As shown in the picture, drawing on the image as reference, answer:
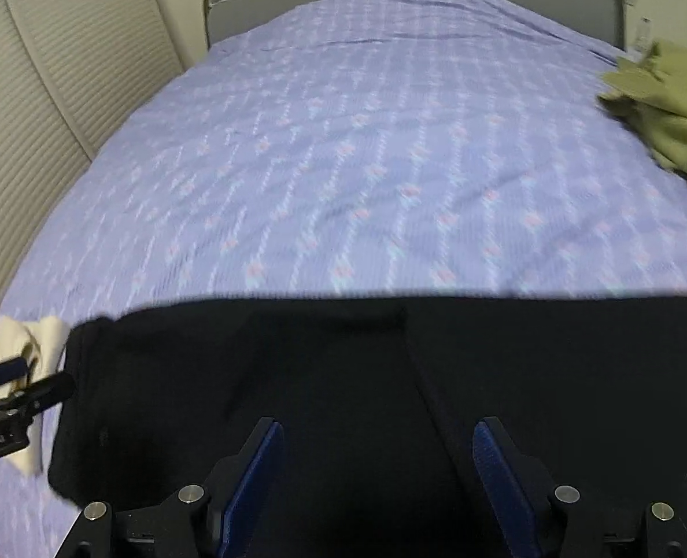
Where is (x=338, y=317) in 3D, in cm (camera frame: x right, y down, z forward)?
(-0.5, 3.5, 32.2)

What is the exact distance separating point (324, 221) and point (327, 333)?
0.513ft

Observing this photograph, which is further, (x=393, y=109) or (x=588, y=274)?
(x=393, y=109)

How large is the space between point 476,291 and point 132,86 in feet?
6.511

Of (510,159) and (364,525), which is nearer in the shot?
(364,525)

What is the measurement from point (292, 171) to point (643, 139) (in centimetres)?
62.9

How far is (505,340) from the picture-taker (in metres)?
0.282

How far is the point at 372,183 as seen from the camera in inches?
17.38

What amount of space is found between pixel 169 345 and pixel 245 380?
0.104m

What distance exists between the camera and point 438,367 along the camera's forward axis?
0.905 ft

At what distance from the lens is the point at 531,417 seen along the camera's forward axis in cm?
24.3

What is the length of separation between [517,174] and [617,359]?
0.267 metres

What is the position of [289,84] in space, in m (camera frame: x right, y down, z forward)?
(-0.128, -0.440, 0.709)

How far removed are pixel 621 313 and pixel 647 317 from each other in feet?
0.112

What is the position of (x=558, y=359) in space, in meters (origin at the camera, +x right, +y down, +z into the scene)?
(0.188, 0.066, 0.265)

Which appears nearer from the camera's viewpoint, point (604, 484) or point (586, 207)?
point (604, 484)

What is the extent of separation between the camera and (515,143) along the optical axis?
1.479ft

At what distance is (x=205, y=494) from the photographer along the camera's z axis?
7.0cm

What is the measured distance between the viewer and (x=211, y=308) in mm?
346

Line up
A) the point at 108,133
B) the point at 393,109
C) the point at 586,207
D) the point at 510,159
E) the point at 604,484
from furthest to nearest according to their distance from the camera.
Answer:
the point at 108,133, the point at 393,109, the point at 510,159, the point at 586,207, the point at 604,484

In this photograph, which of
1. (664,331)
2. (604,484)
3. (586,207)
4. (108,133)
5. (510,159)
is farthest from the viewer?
(108,133)

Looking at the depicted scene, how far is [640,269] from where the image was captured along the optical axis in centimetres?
30.0

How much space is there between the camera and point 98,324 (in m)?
0.369
